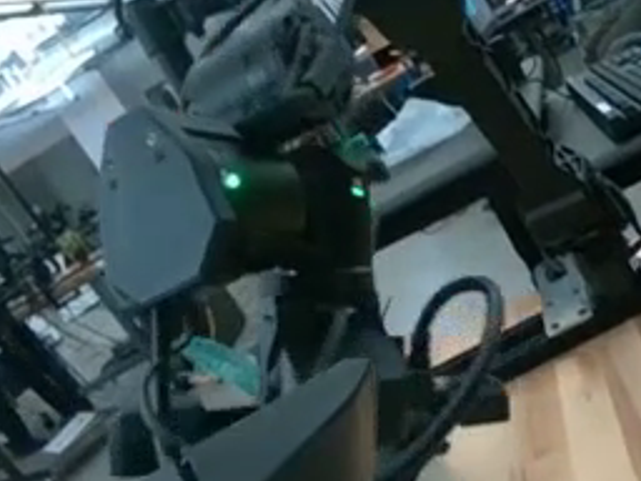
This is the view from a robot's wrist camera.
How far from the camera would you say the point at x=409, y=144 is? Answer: about 136.5 centimeters
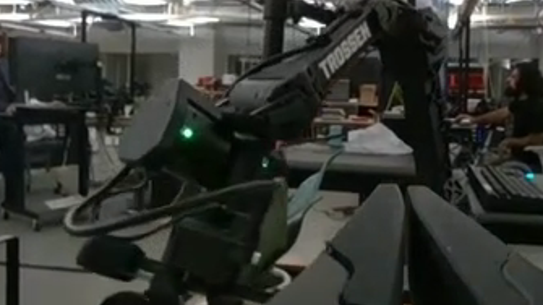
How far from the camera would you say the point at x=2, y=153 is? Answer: about 473.0 centimeters
